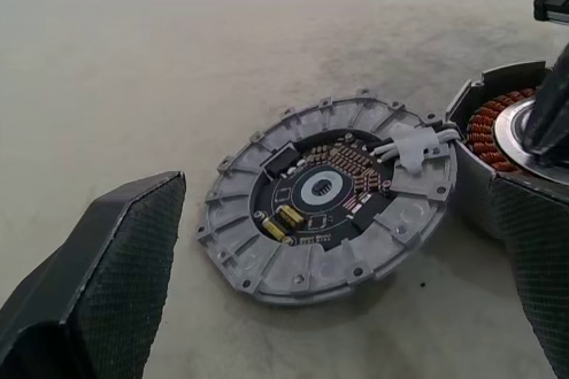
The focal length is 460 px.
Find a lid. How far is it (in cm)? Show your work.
Pixel: (313, 216)
Edge pixels: (223, 275), (441, 116)
Size in the image = √((441 - 223)² + (275 - 116)²) = 270 px
Actual size ≈ 9.7 cm
Distance from the camera = focal length × actual size / size in the image = 460 × 9.7 / 270 = 16.5 cm
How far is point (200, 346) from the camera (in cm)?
13.5
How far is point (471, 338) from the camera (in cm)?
12.7
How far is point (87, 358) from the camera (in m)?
0.06
